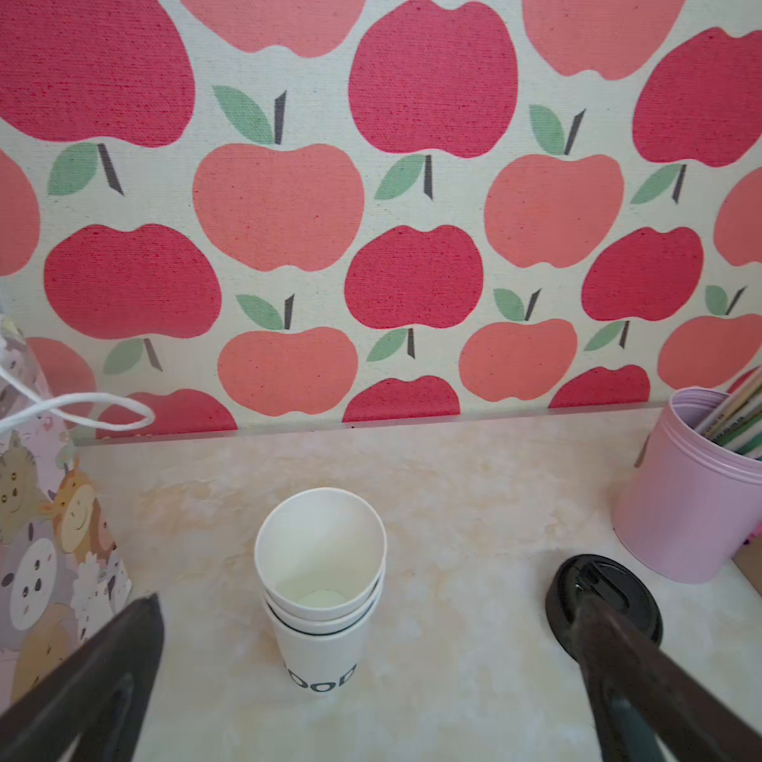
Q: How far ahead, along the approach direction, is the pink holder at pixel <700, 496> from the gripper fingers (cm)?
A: 23.6 centimeters.
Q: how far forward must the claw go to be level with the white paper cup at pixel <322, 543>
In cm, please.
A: 17.1 centimeters.
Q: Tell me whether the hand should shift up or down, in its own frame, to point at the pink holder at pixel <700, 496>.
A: Down.
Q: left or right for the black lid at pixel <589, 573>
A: Right.
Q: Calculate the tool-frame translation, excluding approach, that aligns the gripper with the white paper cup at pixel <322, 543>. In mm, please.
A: Left by 34 millimeters, down by 165 millimeters.
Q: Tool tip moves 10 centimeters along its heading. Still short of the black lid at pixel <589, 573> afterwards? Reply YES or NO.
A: YES.
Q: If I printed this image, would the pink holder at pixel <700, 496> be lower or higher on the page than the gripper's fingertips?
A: Higher.
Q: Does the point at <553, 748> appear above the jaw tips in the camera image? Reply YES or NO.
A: NO.
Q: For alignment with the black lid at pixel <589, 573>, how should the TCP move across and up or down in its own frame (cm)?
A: Right by 20.6 centimeters, down by 24.5 centimeters.
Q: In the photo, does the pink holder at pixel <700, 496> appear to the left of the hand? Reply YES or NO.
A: NO.
